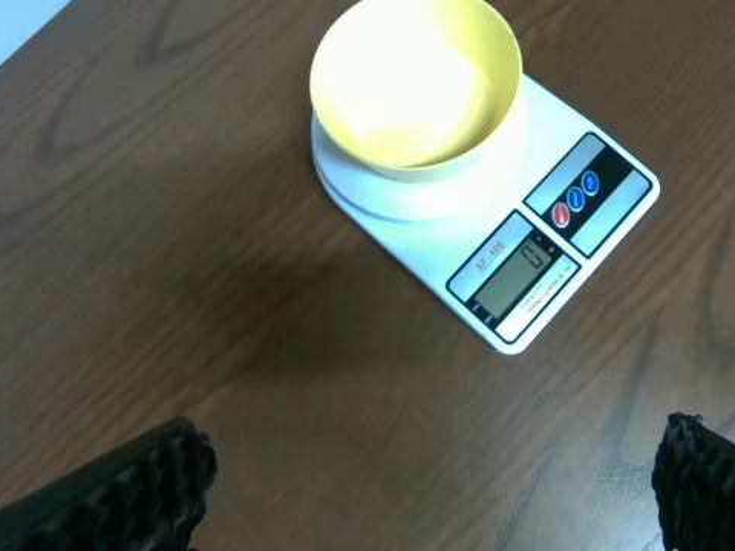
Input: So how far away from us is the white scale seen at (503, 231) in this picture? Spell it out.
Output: thirty-one centimetres
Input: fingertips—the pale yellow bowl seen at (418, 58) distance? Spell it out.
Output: twenty-nine centimetres
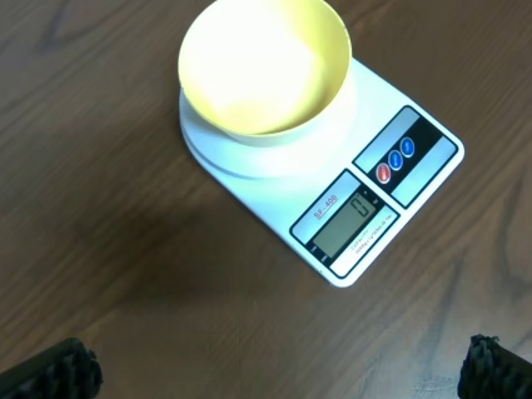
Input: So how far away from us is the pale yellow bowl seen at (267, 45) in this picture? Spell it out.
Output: thirty-two centimetres
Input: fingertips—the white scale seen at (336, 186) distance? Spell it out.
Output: twenty-three centimetres
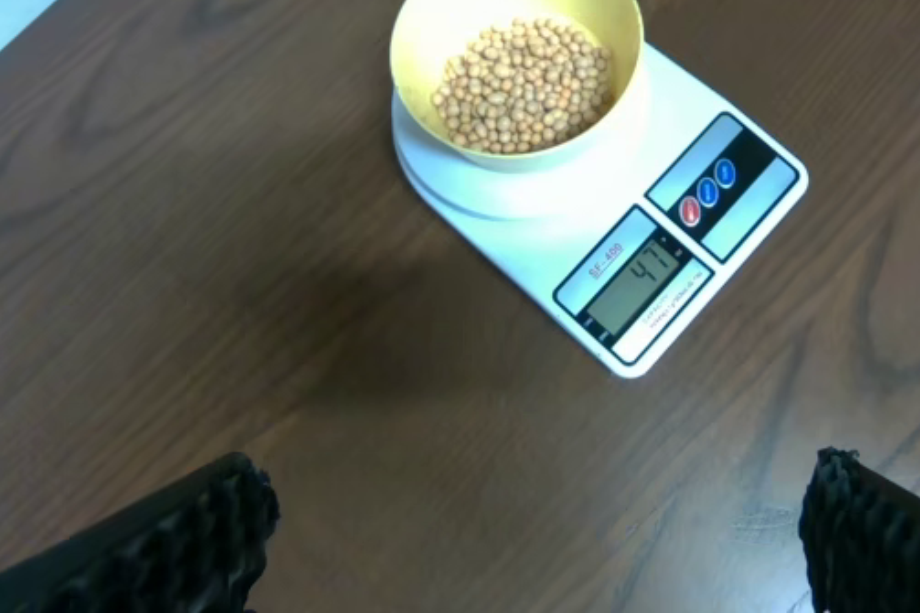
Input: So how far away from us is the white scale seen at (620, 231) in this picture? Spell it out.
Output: thirty-one centimetres
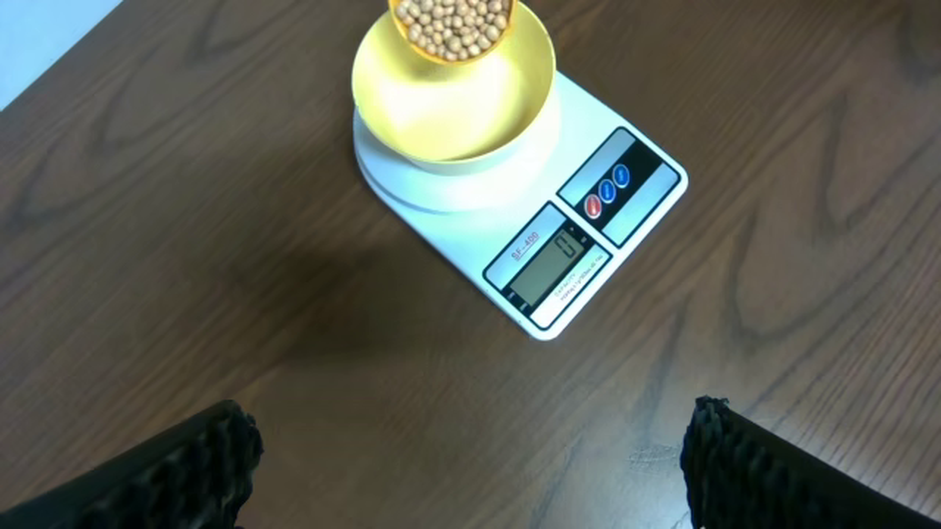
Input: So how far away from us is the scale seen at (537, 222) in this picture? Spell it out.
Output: thirty-one centimetres
